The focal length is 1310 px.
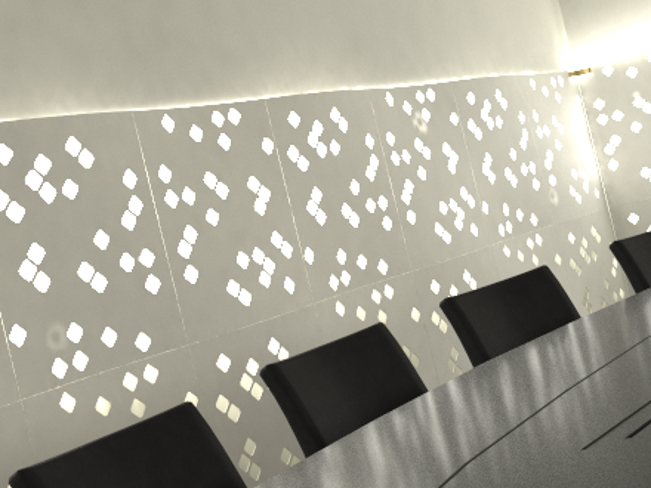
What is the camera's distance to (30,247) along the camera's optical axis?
320 cm

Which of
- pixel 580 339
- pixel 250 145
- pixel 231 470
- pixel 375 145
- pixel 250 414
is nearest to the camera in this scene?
pixel 231 470

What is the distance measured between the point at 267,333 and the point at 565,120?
2.49 metres

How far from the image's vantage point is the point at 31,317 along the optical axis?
10.4 ft

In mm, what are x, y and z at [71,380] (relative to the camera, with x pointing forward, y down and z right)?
(3255, 333, -618)

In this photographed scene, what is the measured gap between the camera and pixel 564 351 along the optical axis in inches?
95.3

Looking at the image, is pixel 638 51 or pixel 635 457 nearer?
pixel 635 457

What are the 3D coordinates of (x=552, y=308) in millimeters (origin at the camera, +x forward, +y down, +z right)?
(3248, 160, 566)

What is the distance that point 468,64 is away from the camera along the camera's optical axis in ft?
17.4

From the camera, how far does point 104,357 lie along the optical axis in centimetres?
336

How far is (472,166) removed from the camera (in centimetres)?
504

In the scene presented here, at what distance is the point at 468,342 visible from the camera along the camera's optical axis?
3.01 meters

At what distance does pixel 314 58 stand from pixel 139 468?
2563mm

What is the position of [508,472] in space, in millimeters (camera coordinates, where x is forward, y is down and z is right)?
(1541, 268, 215)

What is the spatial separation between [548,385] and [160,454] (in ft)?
2.05

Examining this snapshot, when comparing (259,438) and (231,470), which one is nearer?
(231,470)

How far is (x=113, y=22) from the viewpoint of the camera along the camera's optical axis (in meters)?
3.66

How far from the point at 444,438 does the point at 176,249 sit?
6.12ft

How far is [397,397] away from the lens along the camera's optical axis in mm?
2728

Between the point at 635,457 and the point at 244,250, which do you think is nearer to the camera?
the point at 635,457

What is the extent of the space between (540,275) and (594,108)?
2.86 metres

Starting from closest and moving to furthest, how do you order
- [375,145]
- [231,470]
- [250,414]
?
[231,470] → [250,414] → [375,145]

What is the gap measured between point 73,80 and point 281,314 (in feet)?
3.04
